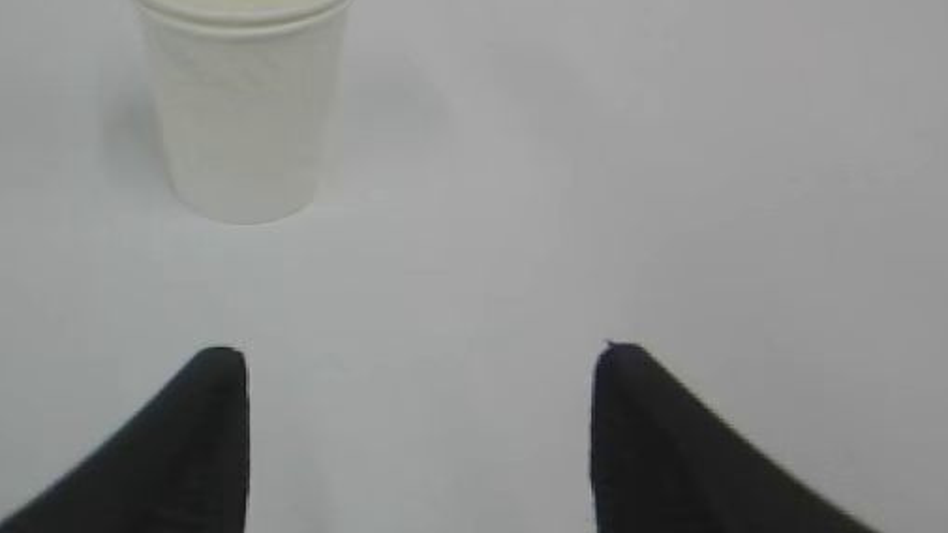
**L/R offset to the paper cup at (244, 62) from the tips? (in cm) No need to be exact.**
5 centimeters to the left

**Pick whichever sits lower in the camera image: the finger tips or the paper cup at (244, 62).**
the finger tips

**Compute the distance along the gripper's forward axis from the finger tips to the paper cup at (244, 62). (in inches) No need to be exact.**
6 inches

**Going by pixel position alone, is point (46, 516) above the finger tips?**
no

